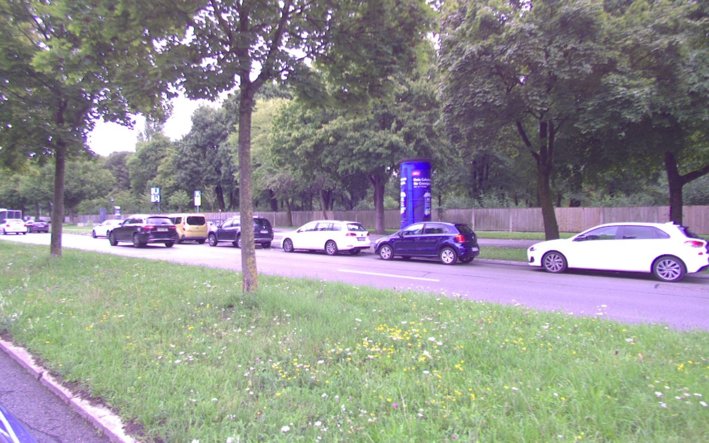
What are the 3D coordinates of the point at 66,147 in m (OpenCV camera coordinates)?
(-7.84, -1.97, 11.37)

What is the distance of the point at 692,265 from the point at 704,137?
1430cm

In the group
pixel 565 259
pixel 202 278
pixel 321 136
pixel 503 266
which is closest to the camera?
pixel 202 278

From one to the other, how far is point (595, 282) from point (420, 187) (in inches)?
373

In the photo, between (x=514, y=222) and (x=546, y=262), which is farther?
(x=514, y=222)

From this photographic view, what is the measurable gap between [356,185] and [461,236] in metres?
18.6

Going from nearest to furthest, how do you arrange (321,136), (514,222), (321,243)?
(321,243)
(321,136)
(514,222)

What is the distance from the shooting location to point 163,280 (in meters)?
8.57

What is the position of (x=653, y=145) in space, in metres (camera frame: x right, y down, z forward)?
(11.06, -2.72, 16.05)

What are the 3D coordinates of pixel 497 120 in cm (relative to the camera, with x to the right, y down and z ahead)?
(499, -344, 1496)

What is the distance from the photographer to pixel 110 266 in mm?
10897

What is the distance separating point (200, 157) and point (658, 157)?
57.5 m

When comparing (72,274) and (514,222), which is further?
(514,222)

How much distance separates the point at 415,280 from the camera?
401 inches

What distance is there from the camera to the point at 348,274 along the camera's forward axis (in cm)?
1122

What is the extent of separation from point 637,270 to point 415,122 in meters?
14.6

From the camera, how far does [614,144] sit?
1719cm

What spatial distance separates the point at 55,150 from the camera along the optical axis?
10733 millimetres

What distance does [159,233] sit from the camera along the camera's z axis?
19554 millimetres

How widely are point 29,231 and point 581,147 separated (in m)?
44.4

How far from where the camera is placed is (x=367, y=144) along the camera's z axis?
22.7 meters

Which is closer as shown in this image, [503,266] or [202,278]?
[202,278]

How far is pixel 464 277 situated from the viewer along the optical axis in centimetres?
1087
